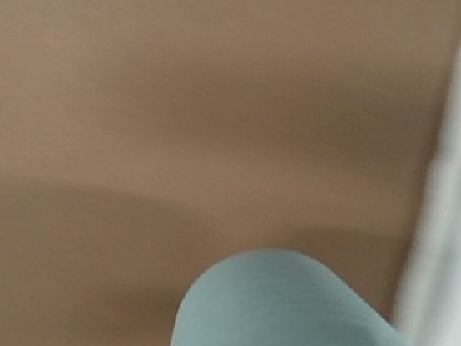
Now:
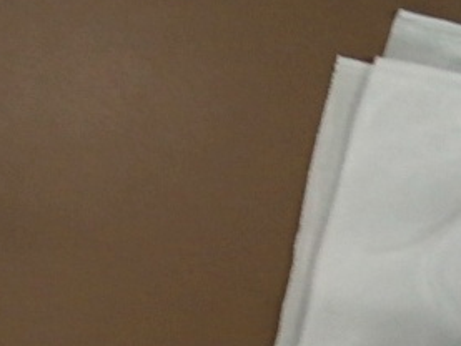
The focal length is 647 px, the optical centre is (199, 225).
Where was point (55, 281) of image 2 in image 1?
[15, 266]
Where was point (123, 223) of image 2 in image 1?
[139, 156]
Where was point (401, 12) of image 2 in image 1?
out of view
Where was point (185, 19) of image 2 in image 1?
out of view
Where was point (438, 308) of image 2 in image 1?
out of view
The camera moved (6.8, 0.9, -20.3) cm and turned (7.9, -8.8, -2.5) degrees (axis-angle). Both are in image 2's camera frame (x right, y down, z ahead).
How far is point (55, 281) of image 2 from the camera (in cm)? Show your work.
In image 1: (15, 266)
Lens distortion: small
Corrected for the turn = (15, 266) rotated by (-7.9, 8.8, 2.5) degrees = (113, 348)
Disparity in y = 348 - 281 = 67 px
Pixels from centre = 348 - 225 = 123 px
Depth = (focal length × move down - pixels from centre × move ahead) / disparity = (647 × 0.9 - 123 × (-20.3)) / 67 = (582.3 - (-2496.9)) / 67 = 3079.2 / 67 = 46.0 cm
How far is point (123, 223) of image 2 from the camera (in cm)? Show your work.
In image 1: (139, 156)
Lens distortion: small
Corrected for the turn = (139, 156) rotated by (-7.9, 8.8, 2.5) degrees = (240, 245)
Disparity in x = 240 - 123 = 117 px
Pixels from centre = 240 - 199 = 41 px
Depth = (focal length × move right - pixels from centre × move ahead) / disparity = (647 × 6.8 - 41 × (-20.3)) / 117 = (4399.6 - (-832.3)) / 117 = 5231.9 / 117 = 44.7 cm
